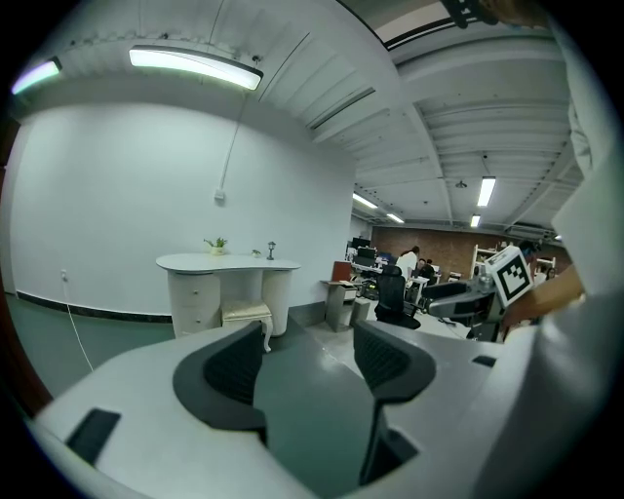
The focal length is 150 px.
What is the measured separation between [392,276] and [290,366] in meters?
1.99

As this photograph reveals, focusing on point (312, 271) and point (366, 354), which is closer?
point (366, 354)

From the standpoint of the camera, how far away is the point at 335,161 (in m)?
2.19

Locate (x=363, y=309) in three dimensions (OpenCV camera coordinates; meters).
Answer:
(0.886, 1.032, 2.361)

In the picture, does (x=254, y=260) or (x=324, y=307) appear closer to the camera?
(x=254, y=260)

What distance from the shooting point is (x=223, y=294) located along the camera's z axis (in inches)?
57.35

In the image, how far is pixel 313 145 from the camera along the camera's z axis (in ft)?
6.23

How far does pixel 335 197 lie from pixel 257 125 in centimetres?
151.3

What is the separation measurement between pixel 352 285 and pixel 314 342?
1106mm

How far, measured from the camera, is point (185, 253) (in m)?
1.12

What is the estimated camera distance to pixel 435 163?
170.8cm

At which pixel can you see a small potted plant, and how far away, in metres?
(216, 244), 1.333 metres

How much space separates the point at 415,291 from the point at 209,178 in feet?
14.66

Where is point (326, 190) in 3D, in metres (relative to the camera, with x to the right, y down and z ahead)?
(0.219, -0.904, 2.142)

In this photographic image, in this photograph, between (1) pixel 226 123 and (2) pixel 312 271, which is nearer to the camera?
(1) pixel 226 123

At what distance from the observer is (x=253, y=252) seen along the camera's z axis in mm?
1505

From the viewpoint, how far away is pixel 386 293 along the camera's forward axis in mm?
2139

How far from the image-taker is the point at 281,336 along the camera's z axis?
1.44m
